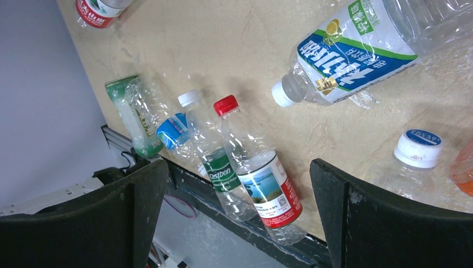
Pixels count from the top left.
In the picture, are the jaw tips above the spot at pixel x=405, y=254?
Yes.
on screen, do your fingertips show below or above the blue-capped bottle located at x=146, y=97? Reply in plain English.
The fingertips appear below the blue-capped bottle located at x=146, y=97 in the 2D image.
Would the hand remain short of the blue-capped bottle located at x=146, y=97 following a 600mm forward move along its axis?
No.
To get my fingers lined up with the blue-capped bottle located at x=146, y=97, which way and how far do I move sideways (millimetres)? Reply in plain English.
176mm to the left to line up with the blue-capped bottle located at x=146, y=97.
